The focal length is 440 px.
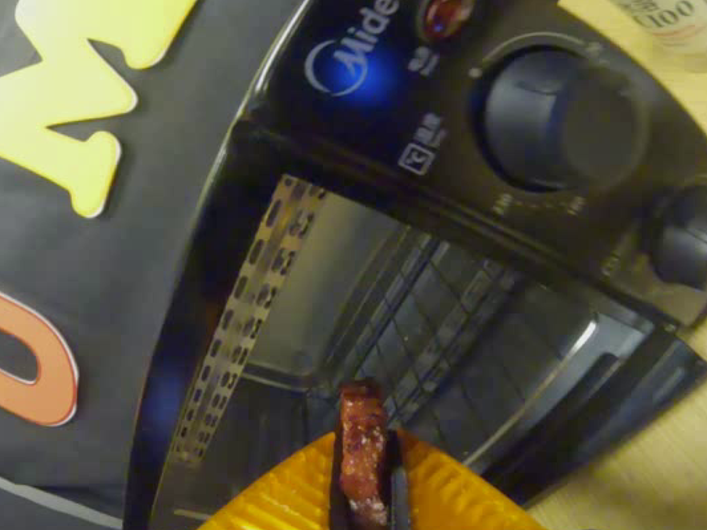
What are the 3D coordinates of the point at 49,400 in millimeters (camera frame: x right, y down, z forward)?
(-529, 264, 565)

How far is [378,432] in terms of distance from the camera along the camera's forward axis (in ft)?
0.368

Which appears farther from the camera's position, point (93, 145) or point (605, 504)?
point (93, 145)

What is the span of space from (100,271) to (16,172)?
0.199 metres

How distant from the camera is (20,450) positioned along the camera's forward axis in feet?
2.009

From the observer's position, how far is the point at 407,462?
0.111m

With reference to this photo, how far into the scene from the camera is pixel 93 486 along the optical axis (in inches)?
26.88

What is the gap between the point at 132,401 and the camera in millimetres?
584

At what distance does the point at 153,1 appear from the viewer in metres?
0.361

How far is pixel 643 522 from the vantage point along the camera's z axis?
0.135 meters

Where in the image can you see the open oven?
(435, 314)

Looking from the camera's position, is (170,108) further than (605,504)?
Yes

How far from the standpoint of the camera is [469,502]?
87 millimetres

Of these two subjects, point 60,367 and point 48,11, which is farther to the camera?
point 60,367

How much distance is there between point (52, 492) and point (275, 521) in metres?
1.081

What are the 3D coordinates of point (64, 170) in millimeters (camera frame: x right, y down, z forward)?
(-358, -134, 427)

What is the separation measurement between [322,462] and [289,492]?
19 mm

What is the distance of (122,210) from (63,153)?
12.1 centimetres
